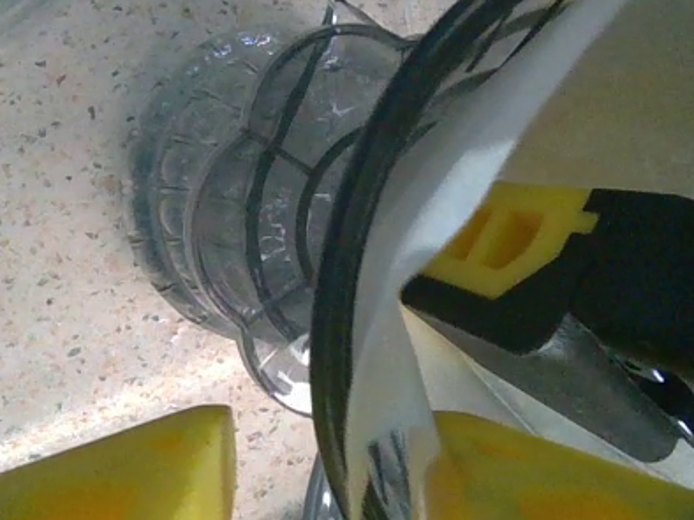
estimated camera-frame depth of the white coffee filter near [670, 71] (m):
0.076
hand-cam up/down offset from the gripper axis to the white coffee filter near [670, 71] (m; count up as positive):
0.050
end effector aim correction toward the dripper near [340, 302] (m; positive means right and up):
[0.001, 0.026]
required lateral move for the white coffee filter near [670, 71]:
right
